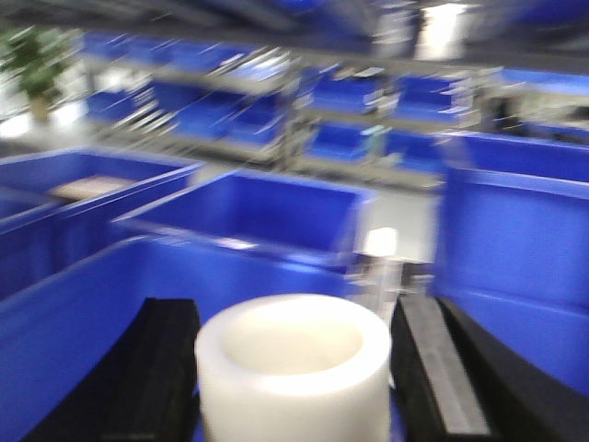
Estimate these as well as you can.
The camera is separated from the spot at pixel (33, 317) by 0.480 m.
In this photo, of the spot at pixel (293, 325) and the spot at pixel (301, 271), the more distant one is the spot at pixel (301, 271).
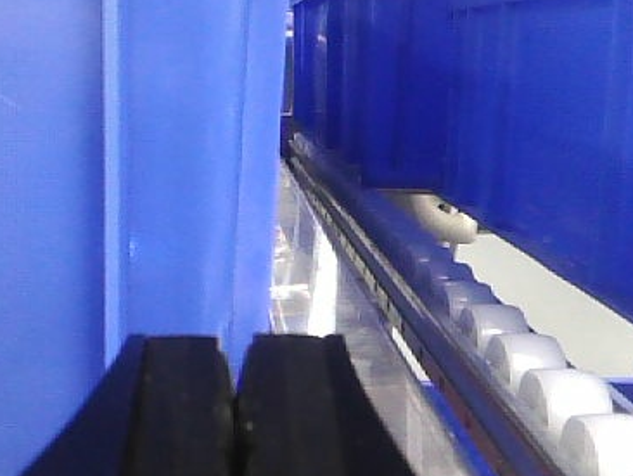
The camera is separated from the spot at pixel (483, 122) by 0.522 m.
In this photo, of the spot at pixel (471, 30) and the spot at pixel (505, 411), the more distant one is the spot at pixel (471, 30).
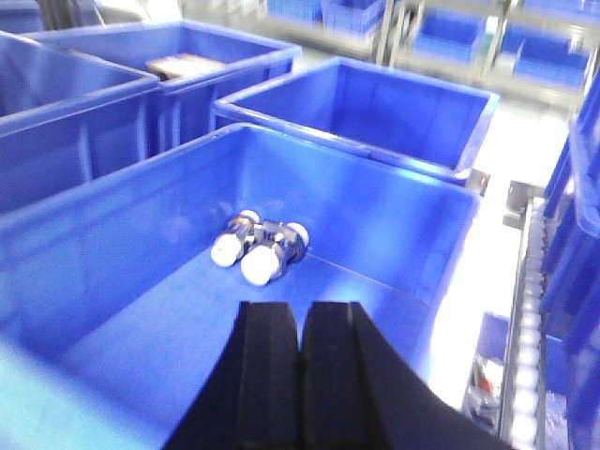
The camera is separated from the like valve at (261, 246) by 0.567 m.
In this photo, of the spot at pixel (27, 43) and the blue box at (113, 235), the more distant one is the spot at pixel (27, 43).
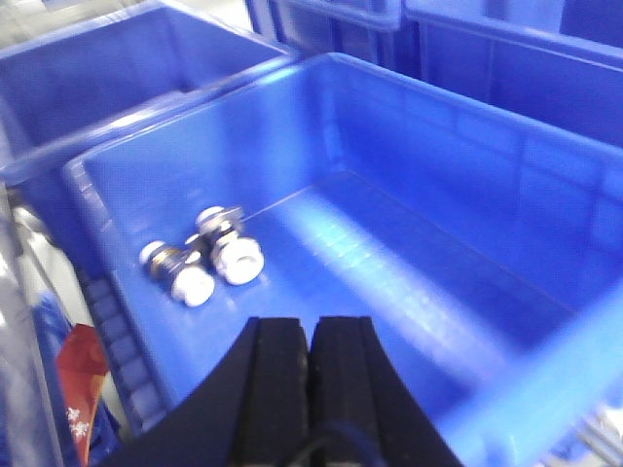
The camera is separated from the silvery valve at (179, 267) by 0.469 m.
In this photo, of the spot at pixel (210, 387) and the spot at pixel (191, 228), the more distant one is the spot at pixel (191, 228).
